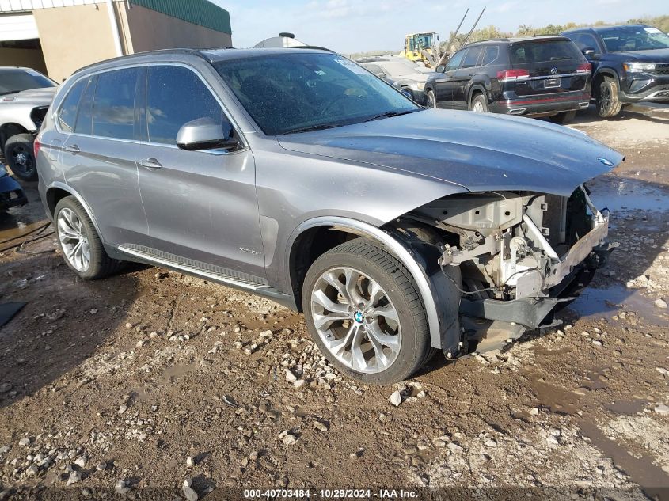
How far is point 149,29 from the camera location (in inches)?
851

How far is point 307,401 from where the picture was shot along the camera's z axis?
3096 mm

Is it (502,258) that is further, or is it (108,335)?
(108,335)

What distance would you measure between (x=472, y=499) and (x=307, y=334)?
69.2 inches

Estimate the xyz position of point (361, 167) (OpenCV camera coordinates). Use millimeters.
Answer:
(142, -438, 2873)

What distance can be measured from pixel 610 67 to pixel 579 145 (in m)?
9.19

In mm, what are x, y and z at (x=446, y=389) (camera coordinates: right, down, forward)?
(636, 784, 3088)

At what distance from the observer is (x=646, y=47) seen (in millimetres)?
11594

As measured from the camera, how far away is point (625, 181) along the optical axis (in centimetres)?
678

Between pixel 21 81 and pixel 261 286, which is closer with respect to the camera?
pixel 261 286

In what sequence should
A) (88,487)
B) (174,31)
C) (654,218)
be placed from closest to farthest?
(88,487) < (654,218) < (174,31)

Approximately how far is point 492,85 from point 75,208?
7.97 metres

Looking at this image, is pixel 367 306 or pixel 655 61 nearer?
pixel 367 306

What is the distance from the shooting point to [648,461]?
2441 mm

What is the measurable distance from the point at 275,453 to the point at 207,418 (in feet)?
1.72

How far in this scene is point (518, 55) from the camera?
10.1 metres

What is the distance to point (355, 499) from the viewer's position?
2400mm

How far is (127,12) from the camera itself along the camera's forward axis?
19.5 metres

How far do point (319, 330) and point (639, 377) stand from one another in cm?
182

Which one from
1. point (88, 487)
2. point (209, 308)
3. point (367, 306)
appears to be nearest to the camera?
point (88, 487)

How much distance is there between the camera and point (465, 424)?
2.79 meters

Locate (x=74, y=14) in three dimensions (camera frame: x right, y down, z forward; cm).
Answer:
(-914, -828, 1916)

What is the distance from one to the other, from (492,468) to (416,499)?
0.39 metres
